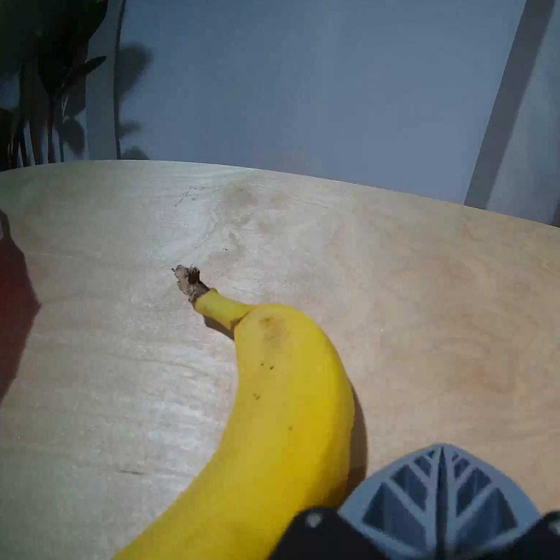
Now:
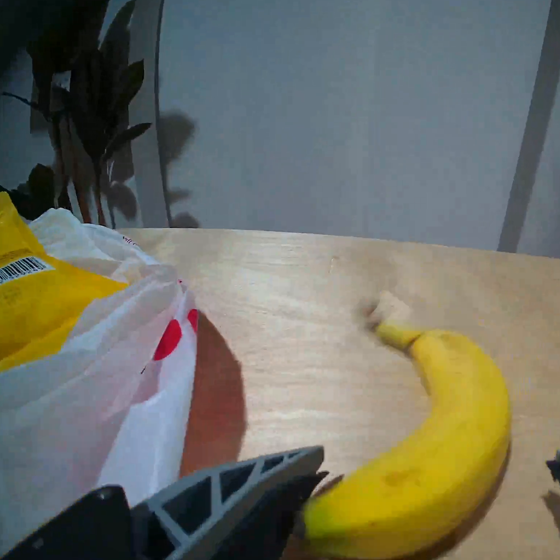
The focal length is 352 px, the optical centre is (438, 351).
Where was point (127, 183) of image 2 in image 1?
[77, 118]
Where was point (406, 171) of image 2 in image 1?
[369, 109]
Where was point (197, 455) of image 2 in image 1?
out of view
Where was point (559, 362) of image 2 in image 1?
[429, 343]
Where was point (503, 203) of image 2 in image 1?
[473, 154]
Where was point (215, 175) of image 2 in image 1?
[167, 106]
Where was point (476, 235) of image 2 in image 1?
[442, 186]
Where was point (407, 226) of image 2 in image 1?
[368, 170]
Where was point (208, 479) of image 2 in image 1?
on the gripper
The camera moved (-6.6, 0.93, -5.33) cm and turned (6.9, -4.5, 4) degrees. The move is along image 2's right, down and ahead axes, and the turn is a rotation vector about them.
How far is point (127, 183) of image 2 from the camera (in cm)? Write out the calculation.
Same point in image 1: (77, 118)
Lens distortion: too large to triangulate
Depth by eye ≈ 99.9 cm
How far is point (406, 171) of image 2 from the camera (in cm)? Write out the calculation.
Same point in image 1: (369, 109)
Lens distortion: too large to triangulate
Depth by eye ≈ 115.0 cm
